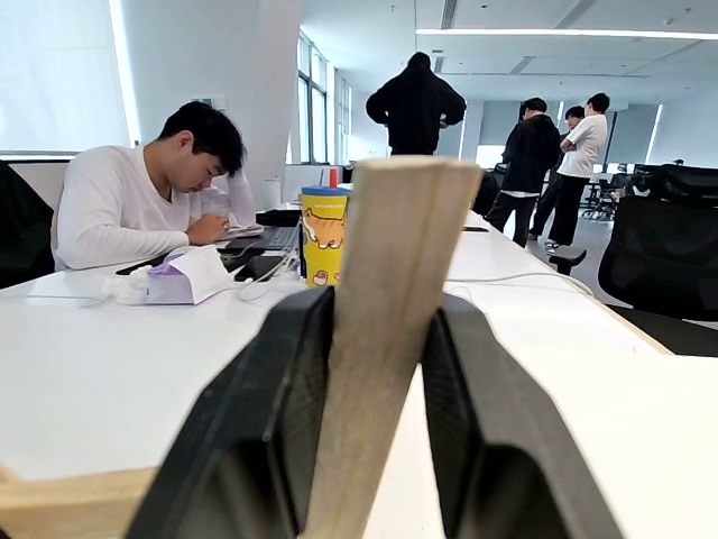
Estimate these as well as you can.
Depth comparison between pixel [318, 504] and pixel [681, 419]: which is farther?
=> pixel [681, 419]
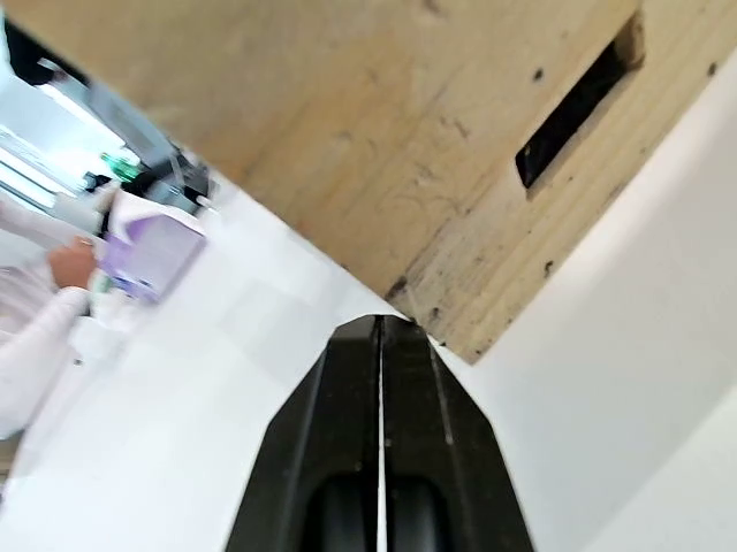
Depth comparison between pixel [630, 320] and pixel [450, 223]: which is farther?
=> pixel [630, 320]
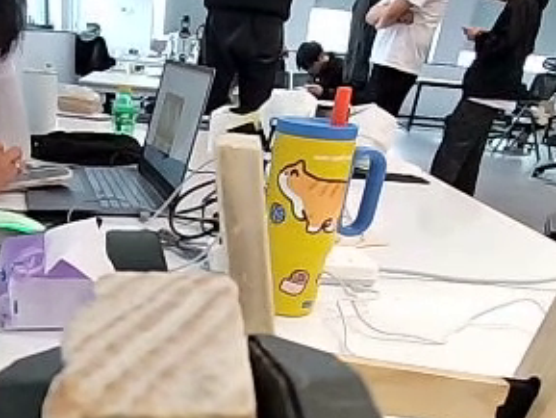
Depth comparison between pixel [337, 130] and pixel [220, 351]: which is farther?
=> pixel [337, 130]
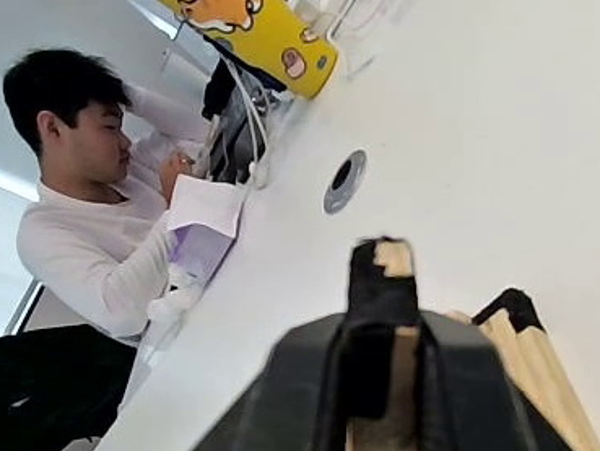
Depth comparison between pixel [483, 101] and pixel [288, 80]: which is farther?
=> pixel [288, 80]
